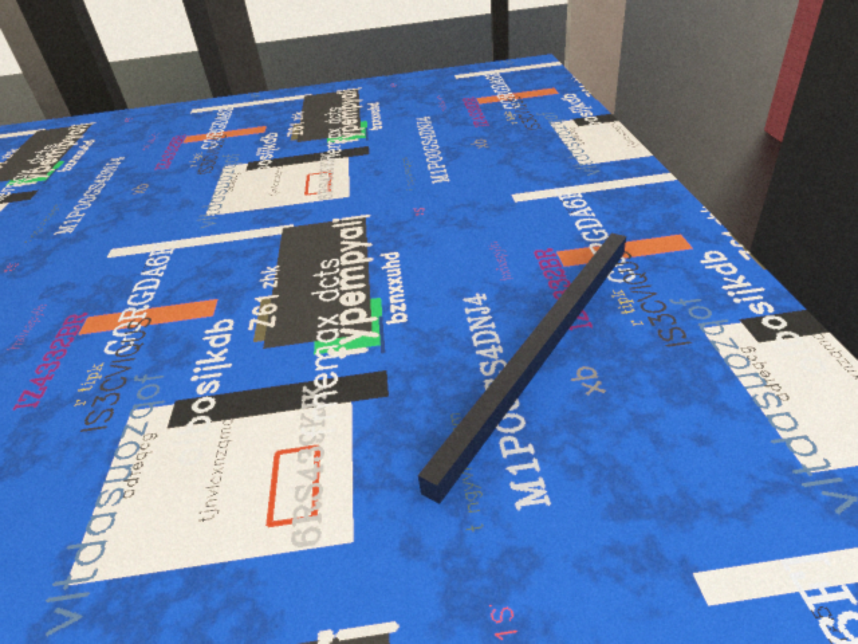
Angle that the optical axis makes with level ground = 39 deg
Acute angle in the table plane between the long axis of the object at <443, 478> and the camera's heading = 39 deg
